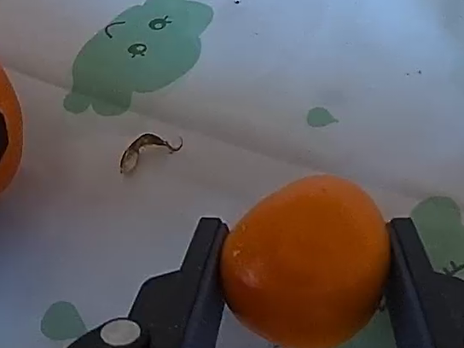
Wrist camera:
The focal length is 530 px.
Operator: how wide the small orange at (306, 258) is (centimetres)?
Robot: 3.6 cm
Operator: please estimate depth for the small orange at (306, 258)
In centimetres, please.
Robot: 9.5 cm
